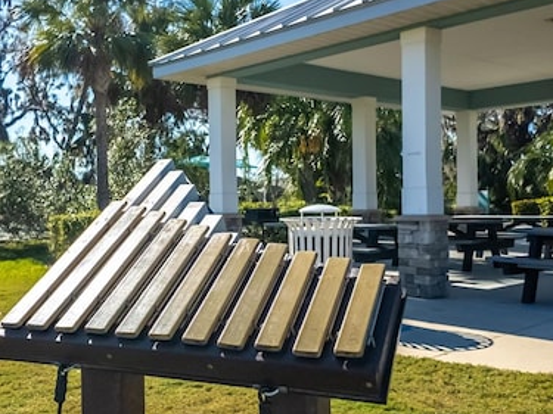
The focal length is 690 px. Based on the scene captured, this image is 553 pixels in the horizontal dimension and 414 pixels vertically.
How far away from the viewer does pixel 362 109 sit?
12.2m

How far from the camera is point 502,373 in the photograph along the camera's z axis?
14.6 feet

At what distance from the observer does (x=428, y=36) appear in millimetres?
7445

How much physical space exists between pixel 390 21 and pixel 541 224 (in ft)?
20.6

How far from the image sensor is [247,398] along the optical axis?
13.3 feet

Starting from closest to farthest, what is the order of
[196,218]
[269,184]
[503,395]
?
[196,218], [503,395], [269,184]

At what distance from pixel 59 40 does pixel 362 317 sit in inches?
507

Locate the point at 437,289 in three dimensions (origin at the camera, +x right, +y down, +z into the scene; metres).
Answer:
(1.71, 0.88, 7.61)

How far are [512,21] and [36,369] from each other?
652 centimetres

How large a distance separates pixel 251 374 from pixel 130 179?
14801 mm

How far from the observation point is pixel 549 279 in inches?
373

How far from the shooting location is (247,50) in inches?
345

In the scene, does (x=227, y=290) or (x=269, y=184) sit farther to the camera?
(x=269, y=184)

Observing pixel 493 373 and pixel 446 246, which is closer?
pixel 493 373

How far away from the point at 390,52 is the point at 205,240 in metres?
8.25

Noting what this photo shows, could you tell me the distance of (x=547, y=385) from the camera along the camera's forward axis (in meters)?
4.20

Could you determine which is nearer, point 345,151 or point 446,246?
point 446,246

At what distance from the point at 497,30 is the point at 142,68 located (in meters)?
7.58

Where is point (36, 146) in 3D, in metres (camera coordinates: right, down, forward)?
(-6.25, -1.58, 17.48)

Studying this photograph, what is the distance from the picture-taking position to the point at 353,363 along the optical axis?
1497 mm

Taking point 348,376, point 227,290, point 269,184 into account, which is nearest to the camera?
point 348,376

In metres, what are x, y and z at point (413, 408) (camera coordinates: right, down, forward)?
(0.74, 1.09, 3.83)

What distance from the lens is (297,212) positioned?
14.7 metres
